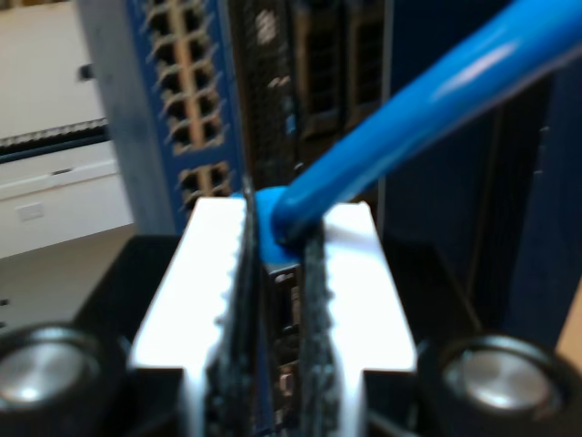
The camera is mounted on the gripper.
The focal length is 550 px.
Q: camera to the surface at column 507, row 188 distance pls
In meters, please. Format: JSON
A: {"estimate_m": 0.431}
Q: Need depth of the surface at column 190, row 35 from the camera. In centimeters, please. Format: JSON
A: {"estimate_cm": 26.4}
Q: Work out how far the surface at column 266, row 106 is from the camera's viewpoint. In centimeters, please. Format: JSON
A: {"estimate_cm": 29.3}
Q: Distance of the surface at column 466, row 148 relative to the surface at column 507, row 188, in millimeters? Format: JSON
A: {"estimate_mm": 52}
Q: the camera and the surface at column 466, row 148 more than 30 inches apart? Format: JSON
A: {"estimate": false}
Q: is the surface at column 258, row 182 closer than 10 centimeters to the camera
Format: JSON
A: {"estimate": false}
